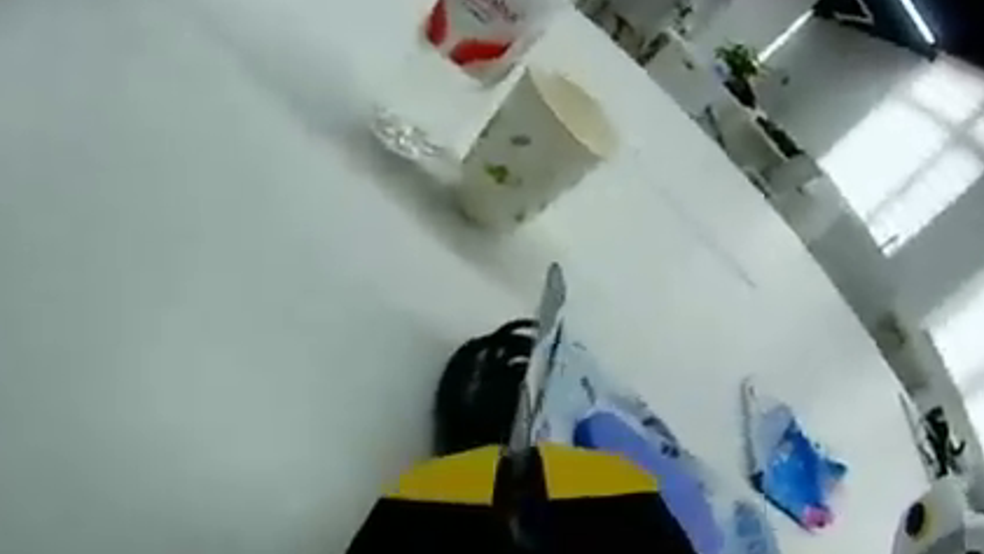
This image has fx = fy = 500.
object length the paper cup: 9.9 cm
